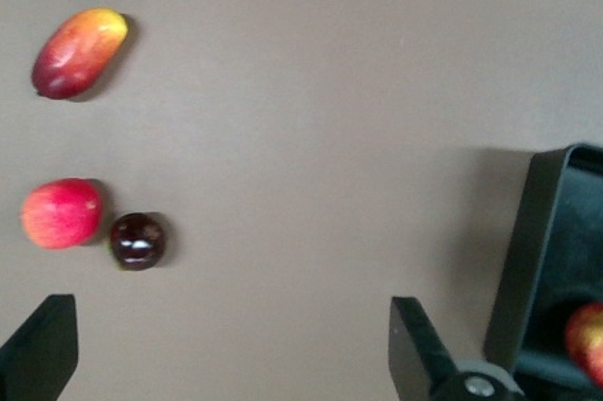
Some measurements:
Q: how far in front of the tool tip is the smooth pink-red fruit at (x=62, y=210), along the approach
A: Around 37.3 cm
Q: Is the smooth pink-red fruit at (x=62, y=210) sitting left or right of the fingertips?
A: Left
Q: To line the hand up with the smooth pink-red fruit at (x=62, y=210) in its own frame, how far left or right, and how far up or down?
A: 19.9 cm left, then 5.9 cm down
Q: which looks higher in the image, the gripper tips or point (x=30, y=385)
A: The gripper tips
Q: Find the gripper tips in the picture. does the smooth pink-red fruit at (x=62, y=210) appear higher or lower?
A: Higher
